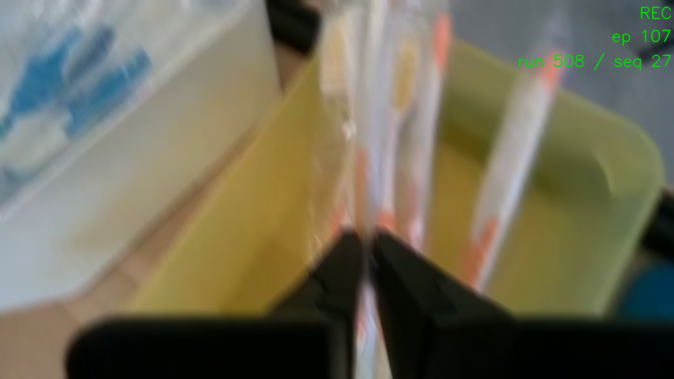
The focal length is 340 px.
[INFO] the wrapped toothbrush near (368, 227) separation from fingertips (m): 0.006
